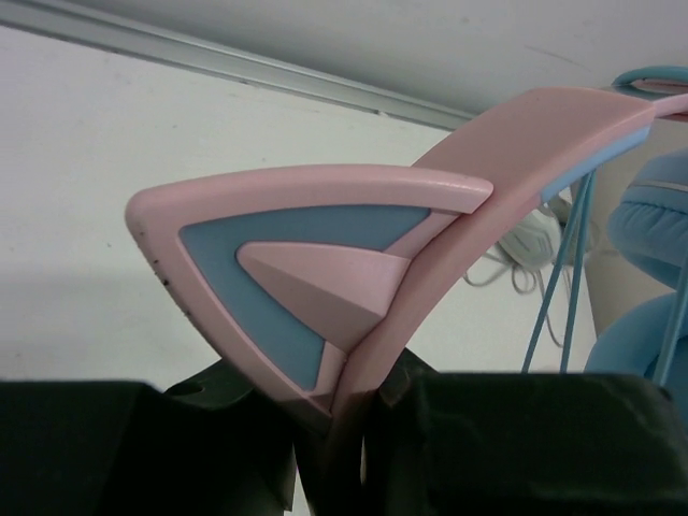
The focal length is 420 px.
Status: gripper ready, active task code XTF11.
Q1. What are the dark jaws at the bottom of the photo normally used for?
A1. Gripping and holding objects

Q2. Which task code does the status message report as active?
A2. The active task code is XTF11.

Q3. What's the depth to the cat ear @ (301, 281)?
A3. roughly 0.067 metres

Q4. How far into the scene is point (234, 391), counting from the camera?
A4. roughly 0.069 metres

Q5. Which is closest to the camera between point (608, 459) and the pink headband @ (515, 161)?
A5. point (608, 459)

Q6. distance from the cat ear @ (301, 281) to point (112, 87)?
A6. roughly 0.477 metres

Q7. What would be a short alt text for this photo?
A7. Gripper holding a pink and blue cat-ear band

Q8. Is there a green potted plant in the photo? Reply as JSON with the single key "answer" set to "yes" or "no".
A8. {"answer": "no"}

